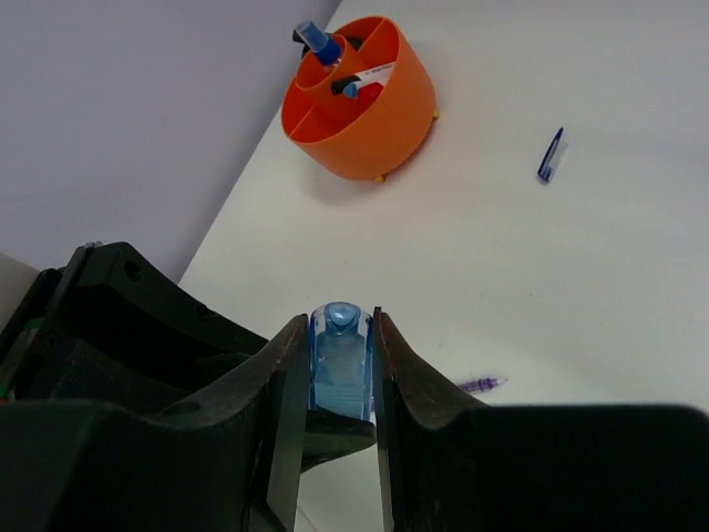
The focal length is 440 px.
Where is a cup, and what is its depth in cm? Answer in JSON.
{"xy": [366, 122], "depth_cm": 38.5}
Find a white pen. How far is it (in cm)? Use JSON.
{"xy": [366, 79], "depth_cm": 38.6}
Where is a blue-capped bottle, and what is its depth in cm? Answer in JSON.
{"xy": [318, 42], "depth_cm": 38.0}
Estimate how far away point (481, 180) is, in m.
0.397
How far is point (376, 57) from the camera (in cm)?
42.3
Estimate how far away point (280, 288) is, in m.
0.506
